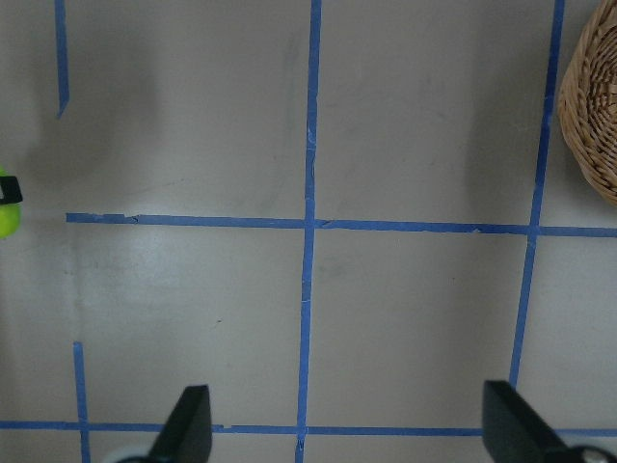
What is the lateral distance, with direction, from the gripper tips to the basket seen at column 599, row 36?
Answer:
Right 22.5 centimetres
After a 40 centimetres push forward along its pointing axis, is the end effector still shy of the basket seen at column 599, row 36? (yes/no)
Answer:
No
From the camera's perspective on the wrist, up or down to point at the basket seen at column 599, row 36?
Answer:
Up
